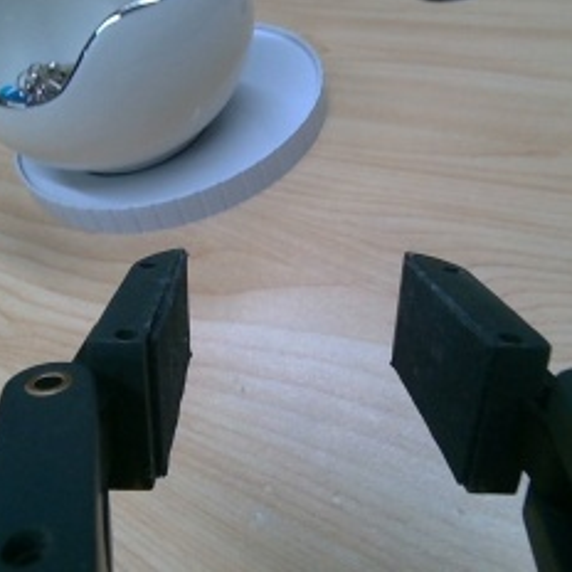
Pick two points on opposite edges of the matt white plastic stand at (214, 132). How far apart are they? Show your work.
Real size ~ 14.8 cm
Endpoints: (58, 218), (322, 74)
Size in pixels = sqrt((322 - 58)**2 + (218 - 74)**2) = 301 px
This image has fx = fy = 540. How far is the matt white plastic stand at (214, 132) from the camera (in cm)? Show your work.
Distance from the camera = focal length * real size / size in pixels = 540 * 14.8 / 301 = 26.6 cm
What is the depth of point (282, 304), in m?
0.20
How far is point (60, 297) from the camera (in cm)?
22.7
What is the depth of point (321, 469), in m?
0.16
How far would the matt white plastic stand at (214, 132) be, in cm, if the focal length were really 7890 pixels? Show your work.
Distance from the camera = focal length * real size / size in pixels = 7890 * 14.8 / 301 = 387.9 cm
